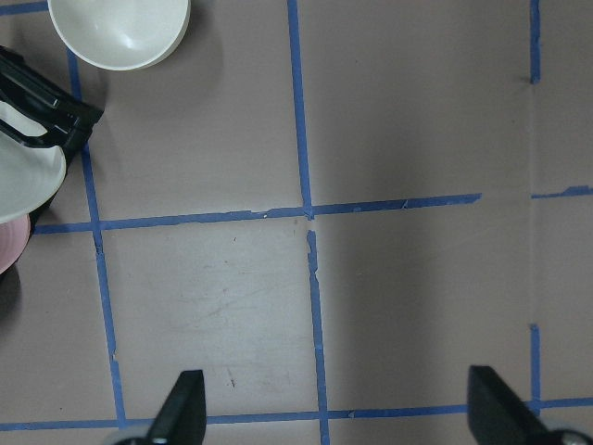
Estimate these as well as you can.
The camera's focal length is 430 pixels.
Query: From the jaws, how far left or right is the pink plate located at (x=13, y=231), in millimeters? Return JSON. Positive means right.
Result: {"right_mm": -307}
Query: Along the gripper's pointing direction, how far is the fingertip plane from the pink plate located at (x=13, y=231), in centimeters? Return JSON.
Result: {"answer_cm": 28.1}
